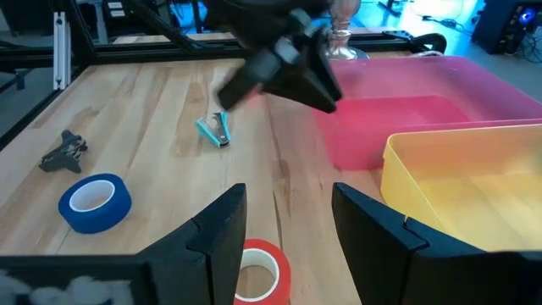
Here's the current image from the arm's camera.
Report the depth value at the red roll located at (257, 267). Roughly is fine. 245 millimeters, roughly.
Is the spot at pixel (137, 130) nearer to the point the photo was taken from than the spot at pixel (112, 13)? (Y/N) Y
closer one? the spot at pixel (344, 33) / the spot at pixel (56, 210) The spot at pixel (56, 210), by the look of it.
